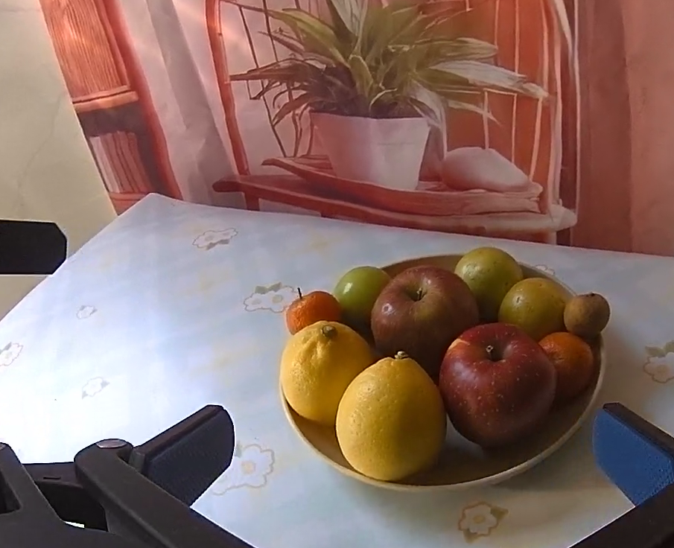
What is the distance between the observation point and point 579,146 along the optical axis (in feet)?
1.566

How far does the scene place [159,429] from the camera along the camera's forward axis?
0.358 metres

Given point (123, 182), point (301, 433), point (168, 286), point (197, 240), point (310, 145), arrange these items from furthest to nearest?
point (123, 182), point (310, 145), point (197, 240), point (168, 286), point (301, 433)

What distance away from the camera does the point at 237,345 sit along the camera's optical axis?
1.357 ft

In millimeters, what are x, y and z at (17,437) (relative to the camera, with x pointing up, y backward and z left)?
(-127, -378, 259)

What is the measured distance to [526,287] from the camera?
0.325 metres

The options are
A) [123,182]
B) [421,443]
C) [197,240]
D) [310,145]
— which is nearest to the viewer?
[421,443]

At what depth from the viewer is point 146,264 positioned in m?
0.544

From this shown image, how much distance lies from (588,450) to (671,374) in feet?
0.266

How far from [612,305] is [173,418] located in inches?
12.46

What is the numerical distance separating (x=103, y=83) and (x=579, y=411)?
0.739 meters

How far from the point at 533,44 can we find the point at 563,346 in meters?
0.288

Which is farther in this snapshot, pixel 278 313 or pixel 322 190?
pixel 322 190

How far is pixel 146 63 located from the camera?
0.664 metres

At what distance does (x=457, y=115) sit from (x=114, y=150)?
0.543m

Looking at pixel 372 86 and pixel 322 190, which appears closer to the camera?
pixel 372 86

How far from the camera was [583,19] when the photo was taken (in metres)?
0.402

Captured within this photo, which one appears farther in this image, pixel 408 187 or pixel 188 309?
pixel 408 187

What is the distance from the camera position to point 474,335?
11.14 inches

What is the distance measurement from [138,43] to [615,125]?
57.4 centimetres

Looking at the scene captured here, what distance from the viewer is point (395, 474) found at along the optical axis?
25.8 centimetres

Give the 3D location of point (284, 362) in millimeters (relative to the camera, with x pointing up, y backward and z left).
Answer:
(-49, -310, 30)

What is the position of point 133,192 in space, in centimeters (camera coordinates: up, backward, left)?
(12.7, -83.4, 32.3)
